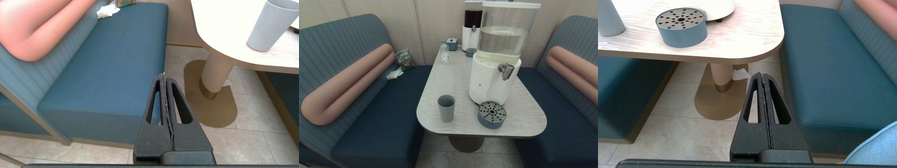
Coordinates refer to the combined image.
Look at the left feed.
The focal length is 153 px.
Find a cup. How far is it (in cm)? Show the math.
Position in the image: (269, 25)
Edge pixels: (258, 17), (286, 30)
Size in the image = √((286 − 258)² + (30 − 17)²) = 31 px
Actual size ≈ 7.2 cm
Distance from the camera = focal length × actual size / size in the image = 153 × 7.2 / 31 = 35.5 cm
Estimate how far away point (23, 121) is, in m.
0.65
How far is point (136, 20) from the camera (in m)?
1.08
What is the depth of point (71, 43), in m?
0.79
